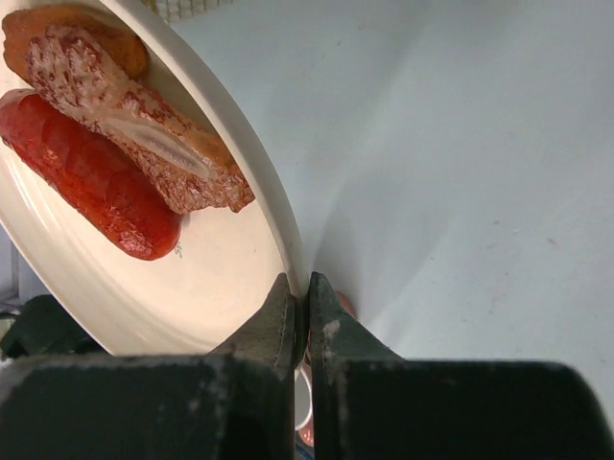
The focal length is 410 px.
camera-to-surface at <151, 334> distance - 0.22 m
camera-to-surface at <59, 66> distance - 0.12 m
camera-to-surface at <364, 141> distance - 0.31 m
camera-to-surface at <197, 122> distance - 0.12 m
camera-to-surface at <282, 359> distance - 0.08 m
